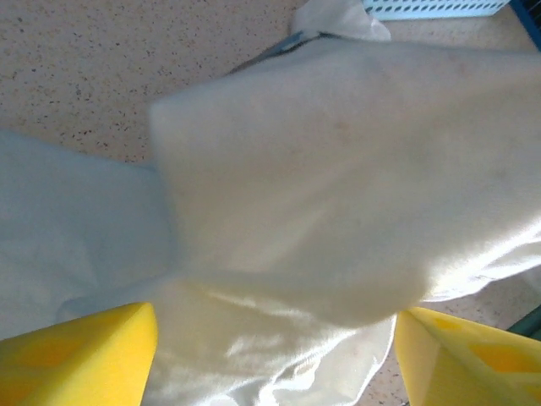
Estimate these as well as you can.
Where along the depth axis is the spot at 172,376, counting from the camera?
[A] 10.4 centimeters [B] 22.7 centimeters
[A]
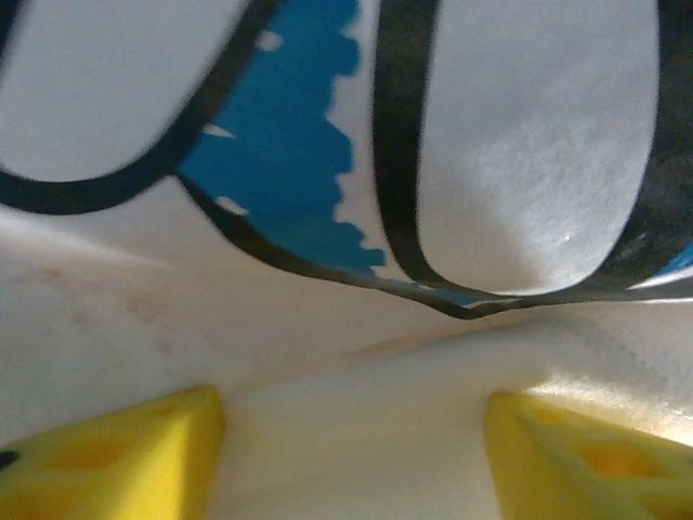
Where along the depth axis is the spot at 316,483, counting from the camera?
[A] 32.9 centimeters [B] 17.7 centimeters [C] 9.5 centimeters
[C]
